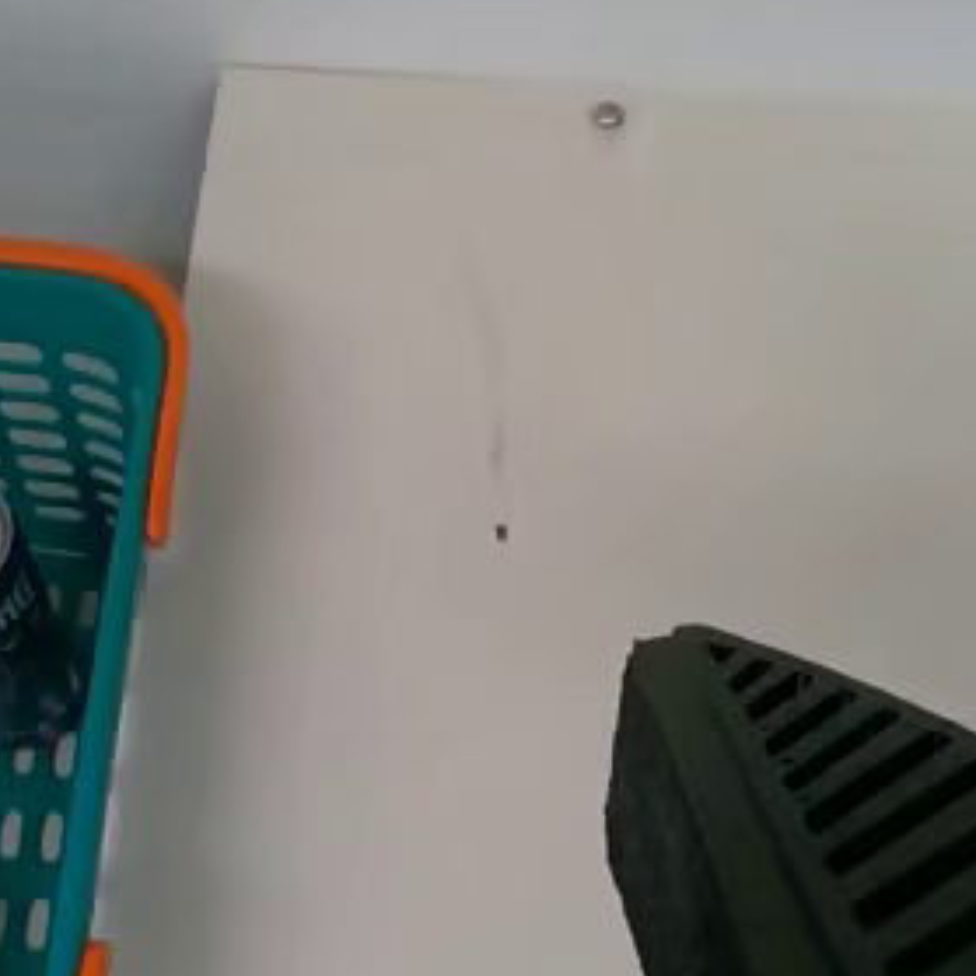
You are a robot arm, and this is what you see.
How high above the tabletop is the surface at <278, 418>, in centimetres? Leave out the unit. 0.0
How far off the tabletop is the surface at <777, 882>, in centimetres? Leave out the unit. 35.3
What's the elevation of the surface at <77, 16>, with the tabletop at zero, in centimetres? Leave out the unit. 2.3
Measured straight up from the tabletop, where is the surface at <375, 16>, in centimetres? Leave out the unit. 2.9
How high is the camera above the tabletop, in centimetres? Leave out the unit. 44.2
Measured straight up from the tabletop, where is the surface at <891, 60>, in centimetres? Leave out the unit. 2.1
